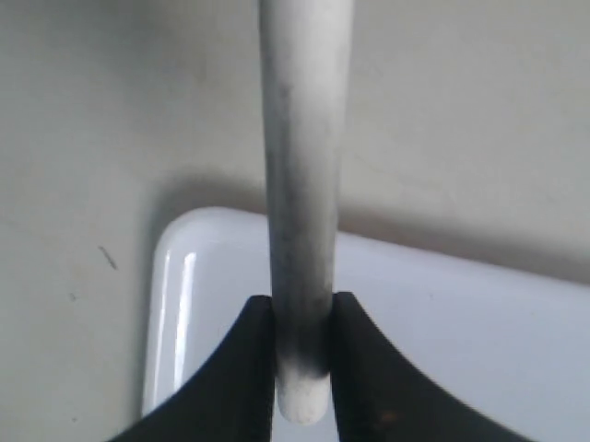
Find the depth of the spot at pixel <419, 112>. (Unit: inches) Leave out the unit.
7.0
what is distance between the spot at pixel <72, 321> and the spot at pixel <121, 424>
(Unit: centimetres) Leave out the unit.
6.1
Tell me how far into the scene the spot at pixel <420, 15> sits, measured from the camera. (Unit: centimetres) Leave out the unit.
17.1
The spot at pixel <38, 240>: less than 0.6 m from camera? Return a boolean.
true
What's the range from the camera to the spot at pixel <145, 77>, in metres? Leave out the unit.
0.204
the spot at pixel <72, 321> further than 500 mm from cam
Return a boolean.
false
